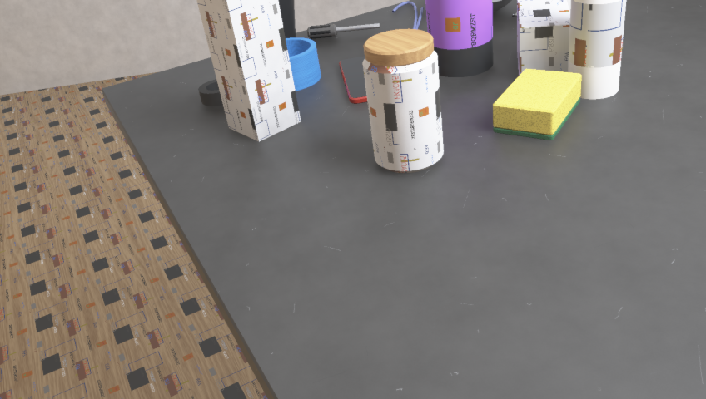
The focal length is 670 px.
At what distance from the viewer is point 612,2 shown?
2.436 ft

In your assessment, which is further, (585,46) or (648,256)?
(585,46)

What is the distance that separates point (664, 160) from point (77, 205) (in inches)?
91.31

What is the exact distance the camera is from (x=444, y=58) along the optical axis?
0.907 meters

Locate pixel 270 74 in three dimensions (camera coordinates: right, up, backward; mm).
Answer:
(-98, 150, -801)

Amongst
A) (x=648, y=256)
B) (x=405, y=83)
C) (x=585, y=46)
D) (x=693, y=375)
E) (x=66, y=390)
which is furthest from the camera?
(x=66, y=390)

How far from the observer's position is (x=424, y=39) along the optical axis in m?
0.660

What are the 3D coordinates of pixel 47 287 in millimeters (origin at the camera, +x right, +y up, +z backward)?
(-967, -278, -2126)

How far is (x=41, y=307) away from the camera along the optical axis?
2.042 metres

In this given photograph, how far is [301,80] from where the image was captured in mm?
942

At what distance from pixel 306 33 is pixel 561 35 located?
18.91 inches

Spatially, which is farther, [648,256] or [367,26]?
[367,26]

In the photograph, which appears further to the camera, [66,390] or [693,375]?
[66,390]

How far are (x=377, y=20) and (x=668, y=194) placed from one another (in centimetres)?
67.8

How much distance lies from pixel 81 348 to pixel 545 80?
61.27 inches

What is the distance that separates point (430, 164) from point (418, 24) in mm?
474

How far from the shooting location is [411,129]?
26.76 inches

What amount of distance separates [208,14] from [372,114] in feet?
0.785

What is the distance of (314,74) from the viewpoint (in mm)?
954

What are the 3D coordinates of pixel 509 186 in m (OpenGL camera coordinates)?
(0.155, 0.013, -0.666)

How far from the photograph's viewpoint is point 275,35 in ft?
2.584

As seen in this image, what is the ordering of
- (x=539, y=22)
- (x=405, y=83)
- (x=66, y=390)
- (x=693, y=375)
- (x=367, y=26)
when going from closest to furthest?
(x=693, y=375)
(x=405, y=83)
(x=539, y=22)
(x=367, y=26)
(x=66, y=390)

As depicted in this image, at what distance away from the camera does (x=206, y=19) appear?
2.572 feet
